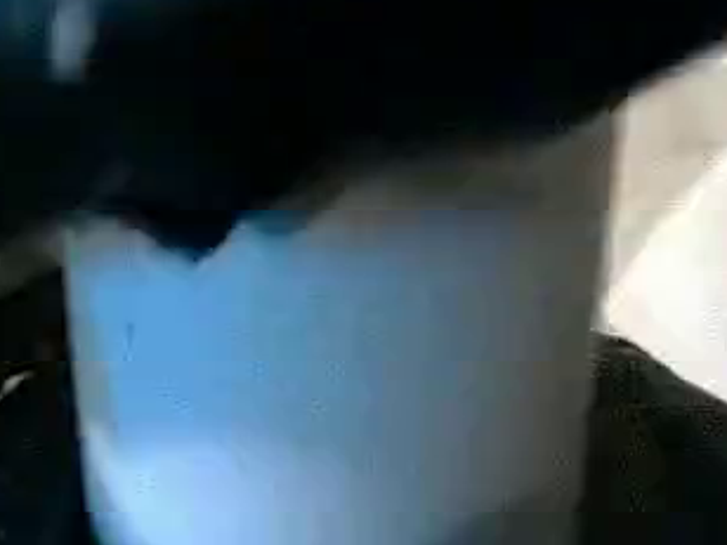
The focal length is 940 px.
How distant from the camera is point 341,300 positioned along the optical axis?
6.4 centimetres

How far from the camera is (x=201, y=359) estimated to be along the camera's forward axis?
66 mm

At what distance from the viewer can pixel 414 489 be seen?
0.226 feet

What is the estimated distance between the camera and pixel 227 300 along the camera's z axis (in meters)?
0.065

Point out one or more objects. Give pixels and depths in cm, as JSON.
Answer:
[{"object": "leg", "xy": [329, 498], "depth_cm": 6.7}]

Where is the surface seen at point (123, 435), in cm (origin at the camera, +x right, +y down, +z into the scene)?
(-1.9, 1.3, 7.0)

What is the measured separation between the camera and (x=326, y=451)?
0.218ft

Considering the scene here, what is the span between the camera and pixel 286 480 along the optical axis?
0.219 ft

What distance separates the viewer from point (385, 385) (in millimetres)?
66

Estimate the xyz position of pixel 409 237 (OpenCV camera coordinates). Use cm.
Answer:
(0.3, -0.2, 6.4)

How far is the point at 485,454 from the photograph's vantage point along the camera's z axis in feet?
0.233
